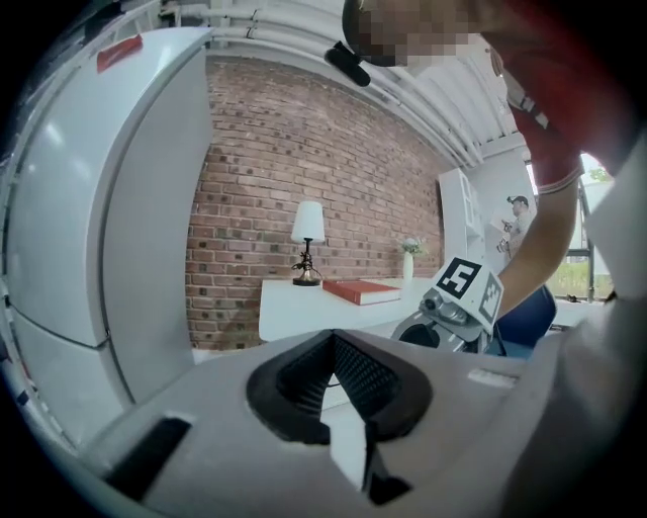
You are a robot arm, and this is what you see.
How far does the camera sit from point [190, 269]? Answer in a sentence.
The z-distance from the camera to point [190, 269] is 60.3 centimeters.
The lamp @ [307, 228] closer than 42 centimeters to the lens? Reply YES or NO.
NO.
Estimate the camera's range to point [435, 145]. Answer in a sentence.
Judging by eye, point [435, 145] is 157.3 centimeters from the camera.
